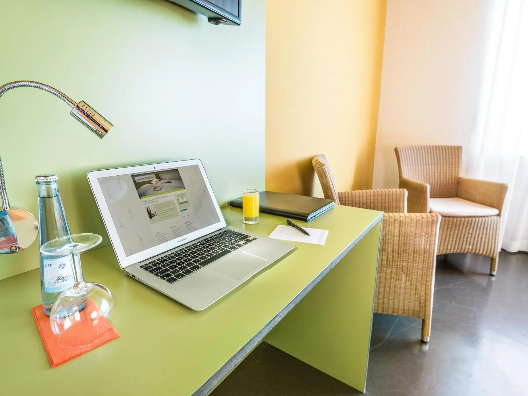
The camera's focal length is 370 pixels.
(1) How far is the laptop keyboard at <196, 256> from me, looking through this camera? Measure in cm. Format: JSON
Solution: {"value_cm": 67.1}
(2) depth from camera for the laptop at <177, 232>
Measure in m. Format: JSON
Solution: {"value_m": 0.730}
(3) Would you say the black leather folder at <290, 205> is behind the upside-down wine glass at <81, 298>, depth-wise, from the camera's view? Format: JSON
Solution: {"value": true}
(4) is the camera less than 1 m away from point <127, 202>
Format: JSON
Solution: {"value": true}
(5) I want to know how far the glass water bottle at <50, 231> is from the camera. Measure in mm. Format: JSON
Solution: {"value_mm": 541}
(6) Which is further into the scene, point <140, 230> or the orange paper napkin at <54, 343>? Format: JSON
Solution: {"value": "point <140, 230>"}
